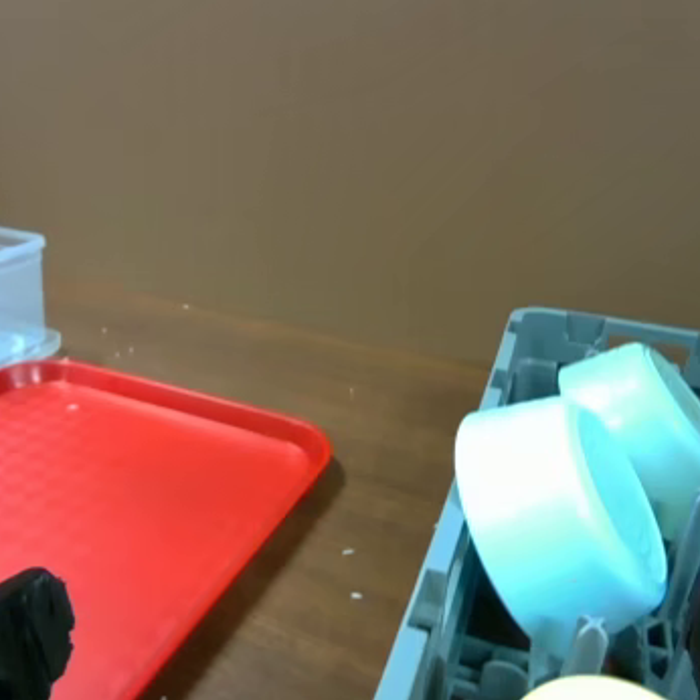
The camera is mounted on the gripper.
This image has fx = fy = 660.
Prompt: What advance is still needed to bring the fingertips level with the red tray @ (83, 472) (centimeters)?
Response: 29.7 centimeters

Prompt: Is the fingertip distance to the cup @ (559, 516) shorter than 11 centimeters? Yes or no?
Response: no

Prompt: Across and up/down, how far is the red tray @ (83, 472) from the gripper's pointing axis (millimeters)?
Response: left by 199 millimeters, down by 179 millimeters

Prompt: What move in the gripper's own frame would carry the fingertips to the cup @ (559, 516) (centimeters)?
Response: right by 7.0 centimeters, down by 8.9 centimeters, forward by 13.5 centimeters

